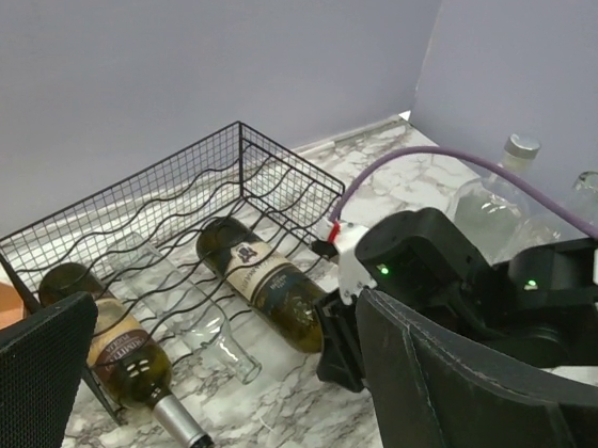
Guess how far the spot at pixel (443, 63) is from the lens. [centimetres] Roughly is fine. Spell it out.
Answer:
ninety-three centimetres
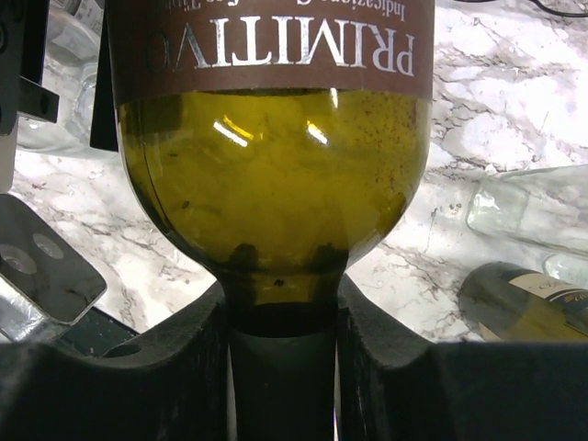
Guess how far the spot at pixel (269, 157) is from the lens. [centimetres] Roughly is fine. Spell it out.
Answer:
eight centimetres
